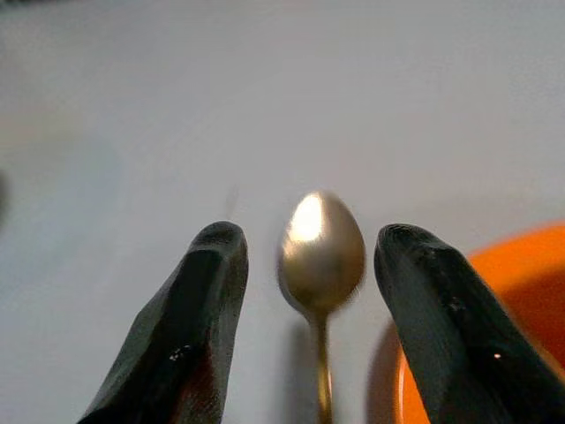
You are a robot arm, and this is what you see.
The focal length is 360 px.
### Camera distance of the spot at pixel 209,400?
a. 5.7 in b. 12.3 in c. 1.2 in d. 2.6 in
d

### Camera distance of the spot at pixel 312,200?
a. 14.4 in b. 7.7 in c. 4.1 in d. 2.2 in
b

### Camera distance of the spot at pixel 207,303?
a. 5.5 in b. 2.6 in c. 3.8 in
b

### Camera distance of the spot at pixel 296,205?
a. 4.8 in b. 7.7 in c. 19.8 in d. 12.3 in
b

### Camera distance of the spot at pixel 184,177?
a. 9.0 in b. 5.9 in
a

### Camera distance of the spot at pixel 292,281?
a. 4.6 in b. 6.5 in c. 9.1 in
b

